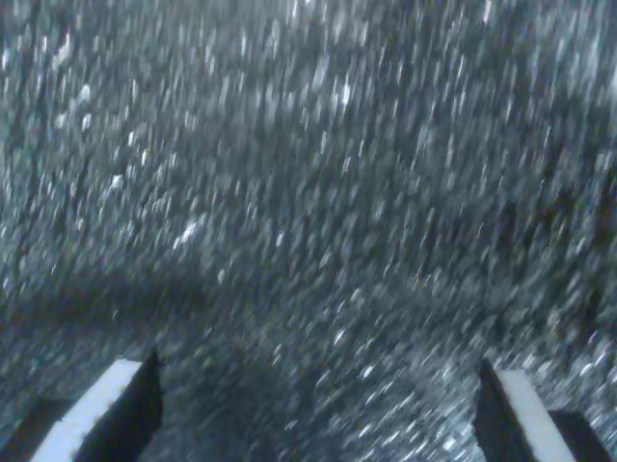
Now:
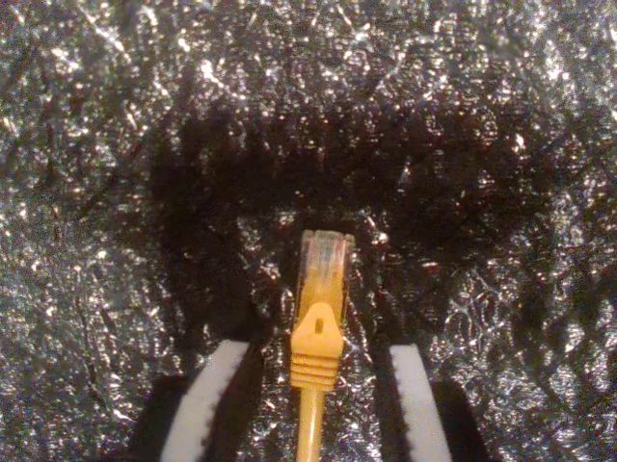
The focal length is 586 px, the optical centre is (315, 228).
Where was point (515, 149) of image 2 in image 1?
out of view
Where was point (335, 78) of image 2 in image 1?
out of view
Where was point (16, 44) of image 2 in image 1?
out of view
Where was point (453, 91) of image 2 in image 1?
out of view
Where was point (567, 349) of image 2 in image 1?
out of view
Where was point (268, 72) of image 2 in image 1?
out of view
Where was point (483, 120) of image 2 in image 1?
out of view
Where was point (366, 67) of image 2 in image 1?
out of view
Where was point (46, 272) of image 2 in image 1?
out of view
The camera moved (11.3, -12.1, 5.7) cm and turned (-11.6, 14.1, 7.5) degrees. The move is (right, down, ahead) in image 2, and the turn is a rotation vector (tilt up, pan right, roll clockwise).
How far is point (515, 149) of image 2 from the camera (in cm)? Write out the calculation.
Match in image 1: out of view, so can't triangulate
Estimated depth ≈ 13.0 cm
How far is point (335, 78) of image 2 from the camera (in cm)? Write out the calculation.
Match in image 1: out of view, so can't triangulate
Estimated depth ≈ 12.3 cm
